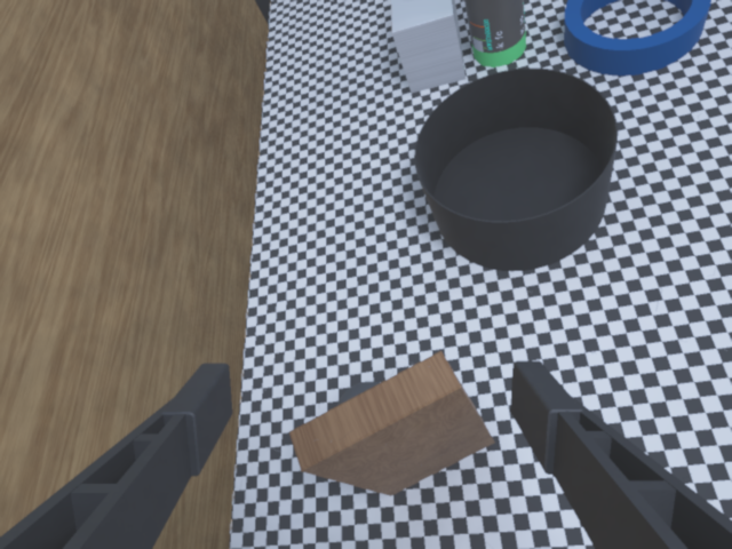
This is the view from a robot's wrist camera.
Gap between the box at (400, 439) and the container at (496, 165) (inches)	3.9 inches
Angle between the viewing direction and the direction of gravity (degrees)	33°
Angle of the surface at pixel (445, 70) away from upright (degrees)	0°
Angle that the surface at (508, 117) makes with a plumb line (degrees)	1°
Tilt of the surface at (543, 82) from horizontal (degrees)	90°
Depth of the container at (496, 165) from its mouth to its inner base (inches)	2.2 inches
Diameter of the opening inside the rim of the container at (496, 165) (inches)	4.7 inches
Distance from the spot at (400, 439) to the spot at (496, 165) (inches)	9.3 inches
